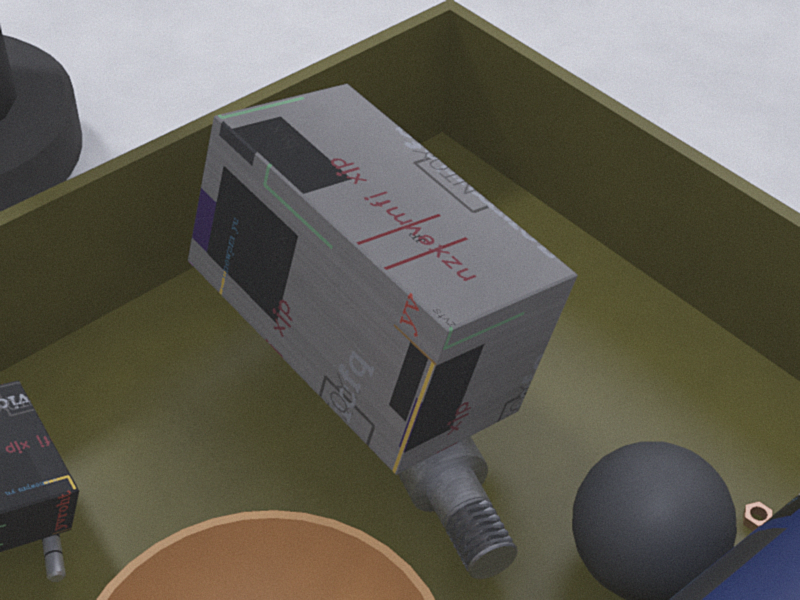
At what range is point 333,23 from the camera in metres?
0.716

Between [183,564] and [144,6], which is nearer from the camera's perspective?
[183,564]

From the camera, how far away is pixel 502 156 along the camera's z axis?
0.615 metres

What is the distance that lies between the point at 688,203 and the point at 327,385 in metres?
0.179

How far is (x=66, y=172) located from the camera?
606 millimetres

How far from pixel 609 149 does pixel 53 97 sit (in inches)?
10.34

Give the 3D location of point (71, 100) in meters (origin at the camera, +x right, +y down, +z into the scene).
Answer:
(-0.157, -0.095, 0.606)

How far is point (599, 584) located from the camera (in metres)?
0.460

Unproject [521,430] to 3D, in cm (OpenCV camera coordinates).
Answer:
(4.9, 5.2, 50.9)

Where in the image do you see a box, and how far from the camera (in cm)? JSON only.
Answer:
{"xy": [374, 271], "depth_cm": 42.0}

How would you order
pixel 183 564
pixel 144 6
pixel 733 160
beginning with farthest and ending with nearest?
1. pixel 144 6
2. pixel 733 160
3. pixel 183 564

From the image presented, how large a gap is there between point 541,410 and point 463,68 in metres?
0.181

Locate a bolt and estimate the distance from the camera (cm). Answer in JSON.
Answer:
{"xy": [462, 507], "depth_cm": 45.2}

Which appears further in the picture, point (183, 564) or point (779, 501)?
point (779, 501)

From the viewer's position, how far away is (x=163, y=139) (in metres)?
0.519

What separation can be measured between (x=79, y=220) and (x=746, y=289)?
0.275m

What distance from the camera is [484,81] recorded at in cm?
59.8

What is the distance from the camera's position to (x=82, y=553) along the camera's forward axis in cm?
46.3

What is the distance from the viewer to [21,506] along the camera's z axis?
430 mm
